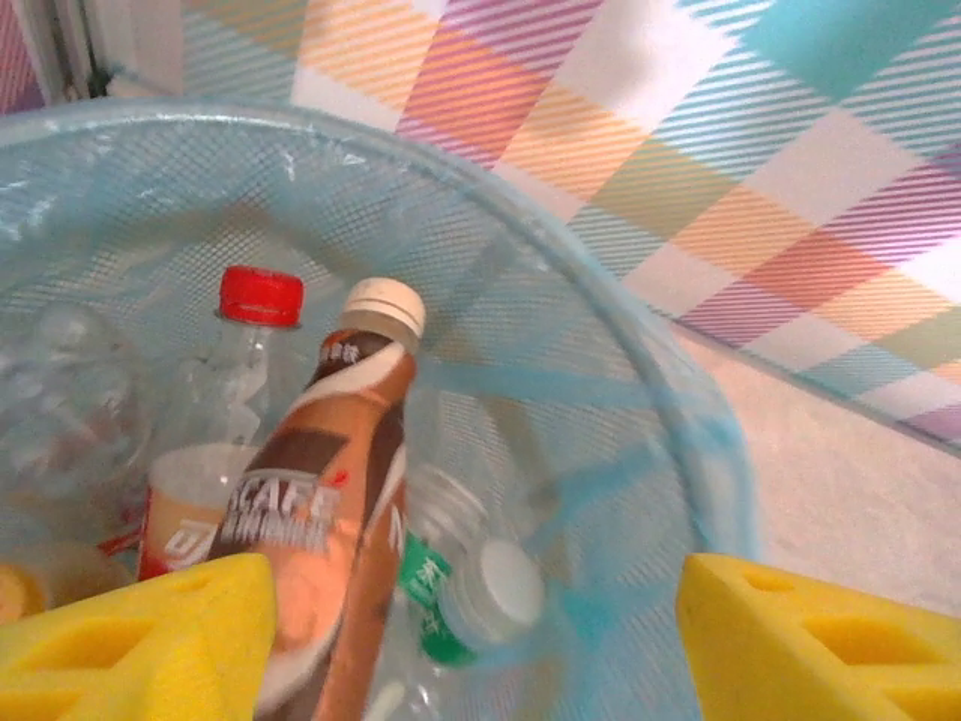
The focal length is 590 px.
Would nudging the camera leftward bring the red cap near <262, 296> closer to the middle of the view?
Yes.

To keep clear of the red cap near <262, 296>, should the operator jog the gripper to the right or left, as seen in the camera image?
Right.

